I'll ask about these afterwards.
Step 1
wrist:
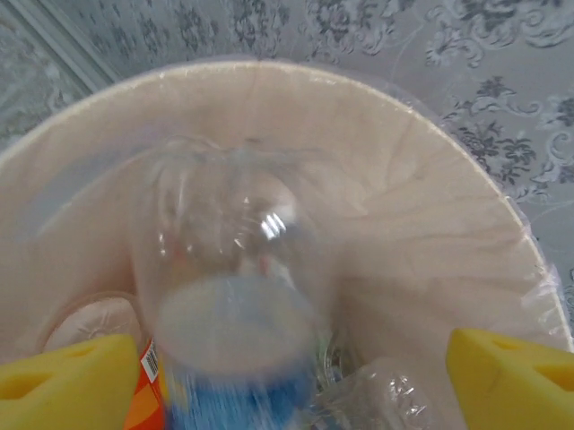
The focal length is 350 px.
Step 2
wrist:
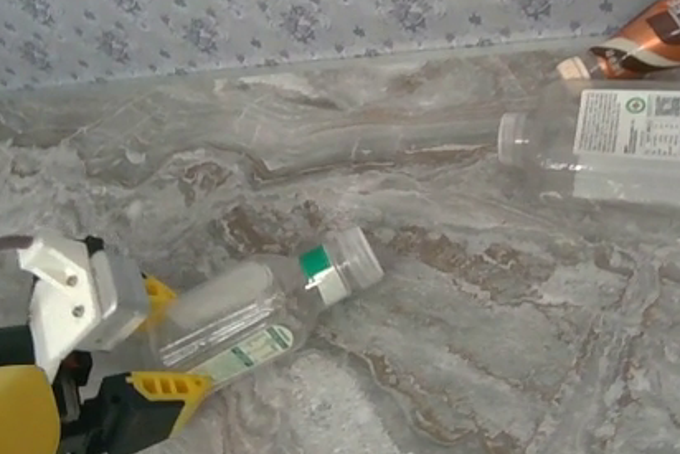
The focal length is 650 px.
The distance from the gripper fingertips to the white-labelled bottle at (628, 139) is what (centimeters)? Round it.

38 cm.

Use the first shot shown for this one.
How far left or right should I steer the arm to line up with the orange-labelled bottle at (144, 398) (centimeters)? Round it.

Left 8 cm.

